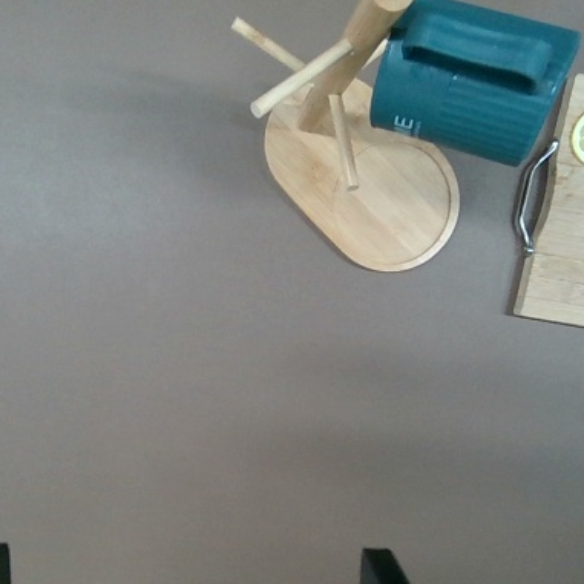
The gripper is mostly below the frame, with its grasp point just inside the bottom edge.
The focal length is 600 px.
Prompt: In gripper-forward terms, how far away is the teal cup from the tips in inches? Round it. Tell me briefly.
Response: Something like 7 inches.

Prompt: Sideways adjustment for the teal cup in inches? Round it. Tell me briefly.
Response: 6 inches right.

